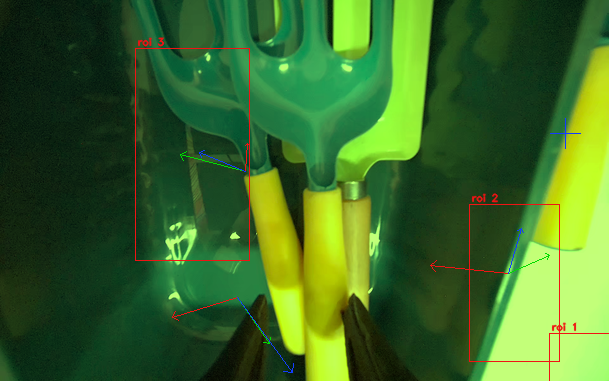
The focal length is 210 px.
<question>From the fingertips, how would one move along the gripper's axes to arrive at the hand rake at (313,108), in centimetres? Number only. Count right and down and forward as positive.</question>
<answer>(0.3, -7.6, 3.1)</answer>
